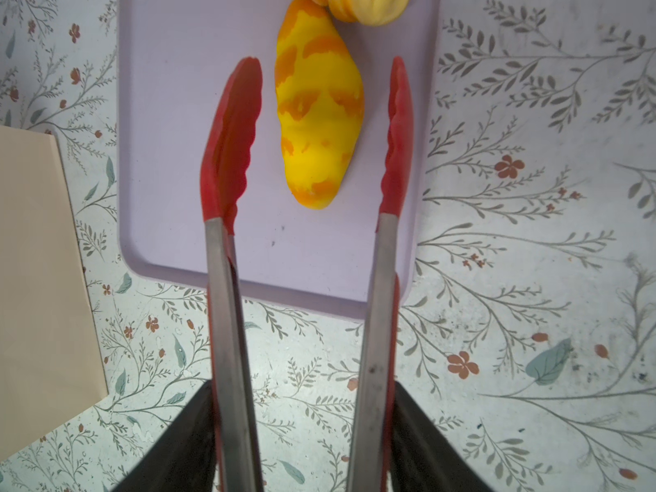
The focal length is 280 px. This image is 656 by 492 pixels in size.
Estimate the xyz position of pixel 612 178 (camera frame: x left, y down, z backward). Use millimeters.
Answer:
(-163, -37, -174)

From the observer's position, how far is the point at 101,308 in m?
0.281

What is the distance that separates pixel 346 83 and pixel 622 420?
0.829ft

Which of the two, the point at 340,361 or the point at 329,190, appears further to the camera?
the point at 340,361

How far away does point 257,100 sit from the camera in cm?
12.2

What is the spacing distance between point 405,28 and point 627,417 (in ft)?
0.868

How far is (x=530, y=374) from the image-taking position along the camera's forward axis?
19.3 centimetres

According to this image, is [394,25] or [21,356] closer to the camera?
[394,25]

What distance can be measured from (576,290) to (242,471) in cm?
20.8

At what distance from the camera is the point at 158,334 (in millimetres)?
265

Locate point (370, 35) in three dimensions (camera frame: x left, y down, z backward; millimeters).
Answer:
(-28, -137, -191)

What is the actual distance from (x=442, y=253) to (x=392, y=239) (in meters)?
0.113

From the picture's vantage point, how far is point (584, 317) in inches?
7.22

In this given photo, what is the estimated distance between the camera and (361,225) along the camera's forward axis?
0.206 meters

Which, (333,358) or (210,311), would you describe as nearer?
(210,311)

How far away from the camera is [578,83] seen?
17.2 cm

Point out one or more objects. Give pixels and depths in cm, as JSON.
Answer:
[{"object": "yellow fake bread", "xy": [319, 115], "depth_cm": 16.8}, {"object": "lilac tray", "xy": [175, 170], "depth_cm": 23.8}]

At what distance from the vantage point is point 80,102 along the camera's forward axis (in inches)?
10.31
